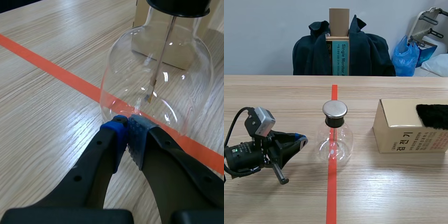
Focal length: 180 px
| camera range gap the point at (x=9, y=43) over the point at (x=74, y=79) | 51 mm |
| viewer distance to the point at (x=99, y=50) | 287 mm |
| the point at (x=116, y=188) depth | 150 mm |
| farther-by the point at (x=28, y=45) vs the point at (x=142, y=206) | 144 mm |
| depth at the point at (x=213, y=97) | 233 mm |
